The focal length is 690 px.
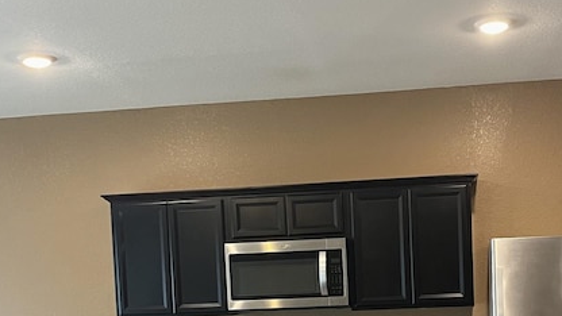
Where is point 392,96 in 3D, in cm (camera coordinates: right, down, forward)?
(72, -40, 446)

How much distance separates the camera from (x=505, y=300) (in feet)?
12.2

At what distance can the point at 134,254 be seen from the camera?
14.3 ft

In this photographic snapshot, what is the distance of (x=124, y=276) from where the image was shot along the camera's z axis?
14.4 ft

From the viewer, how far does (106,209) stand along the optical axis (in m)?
4.79

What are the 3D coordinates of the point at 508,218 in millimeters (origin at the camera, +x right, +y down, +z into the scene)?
(1436, 378, 4271)

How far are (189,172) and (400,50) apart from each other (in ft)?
6.00

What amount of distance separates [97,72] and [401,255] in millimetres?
2004

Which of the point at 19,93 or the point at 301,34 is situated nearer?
the point at 301,34

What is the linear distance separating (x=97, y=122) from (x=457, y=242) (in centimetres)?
252

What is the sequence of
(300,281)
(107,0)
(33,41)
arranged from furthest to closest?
(300,281) > (33,41) > (107,0)

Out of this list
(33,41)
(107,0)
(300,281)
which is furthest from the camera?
(300,281)

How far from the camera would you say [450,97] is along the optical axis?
14.4ft

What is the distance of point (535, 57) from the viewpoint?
3701 mm

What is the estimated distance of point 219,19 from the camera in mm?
2969

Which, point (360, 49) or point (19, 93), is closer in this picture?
point (360, 49)

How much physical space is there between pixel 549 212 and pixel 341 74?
158 cm

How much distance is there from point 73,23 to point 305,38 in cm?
101

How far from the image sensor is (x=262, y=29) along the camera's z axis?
310 cm

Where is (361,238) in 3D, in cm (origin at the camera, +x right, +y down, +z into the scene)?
(48, 48, 412)

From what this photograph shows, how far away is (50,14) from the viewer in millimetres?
2866

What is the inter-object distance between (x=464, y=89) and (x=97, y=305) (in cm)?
282
